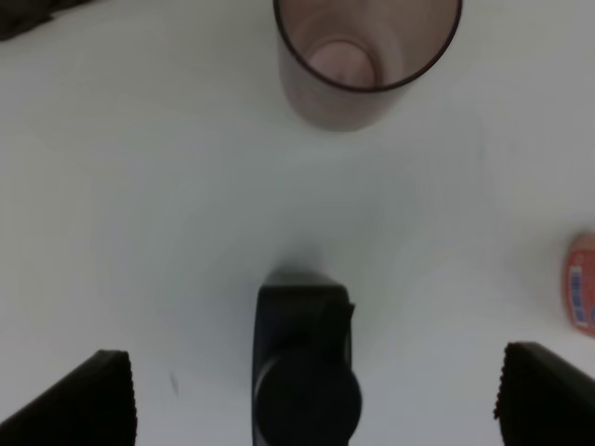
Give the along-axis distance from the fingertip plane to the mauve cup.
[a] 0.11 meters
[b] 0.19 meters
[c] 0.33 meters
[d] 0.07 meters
[b] 0.19 meters
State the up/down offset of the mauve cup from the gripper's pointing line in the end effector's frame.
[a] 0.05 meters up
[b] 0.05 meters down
[a] 0.05 meters up
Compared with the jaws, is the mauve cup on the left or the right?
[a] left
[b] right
[b] right
